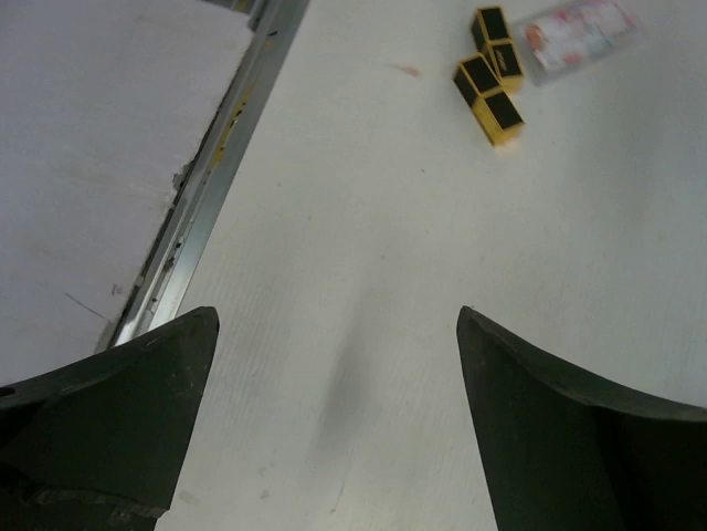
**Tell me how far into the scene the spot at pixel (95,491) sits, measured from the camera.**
About 3.3 inches from the camera.

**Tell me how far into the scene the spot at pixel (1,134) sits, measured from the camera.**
About 13.7 inches from the camera.

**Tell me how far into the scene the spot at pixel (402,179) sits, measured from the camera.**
About 14.1 inches from the camera.

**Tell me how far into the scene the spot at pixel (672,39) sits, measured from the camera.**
About 15.8 inches from the camera.

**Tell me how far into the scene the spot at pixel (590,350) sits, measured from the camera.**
About 13.0 inches from the camera.

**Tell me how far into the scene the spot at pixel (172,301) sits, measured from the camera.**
About 12.8 inches from the camera.

